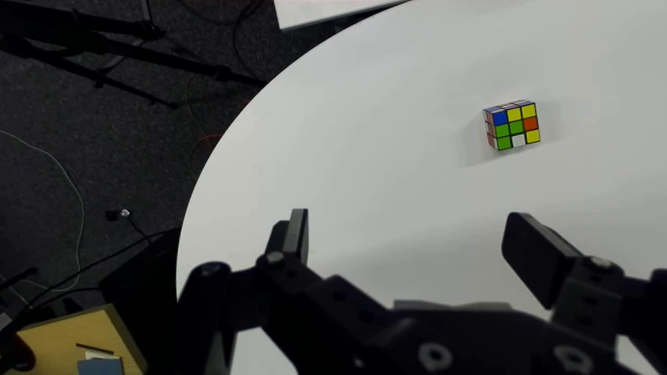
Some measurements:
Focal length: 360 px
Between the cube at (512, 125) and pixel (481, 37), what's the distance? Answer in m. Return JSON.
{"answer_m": 0.132}

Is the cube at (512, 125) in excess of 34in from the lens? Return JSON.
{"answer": false}

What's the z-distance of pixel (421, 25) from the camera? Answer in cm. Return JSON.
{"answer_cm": 50.4}

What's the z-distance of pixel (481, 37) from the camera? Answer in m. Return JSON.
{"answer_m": 0.497}

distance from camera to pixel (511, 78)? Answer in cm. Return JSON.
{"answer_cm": 50.6}

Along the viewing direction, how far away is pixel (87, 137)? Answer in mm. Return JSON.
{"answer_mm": 1485}

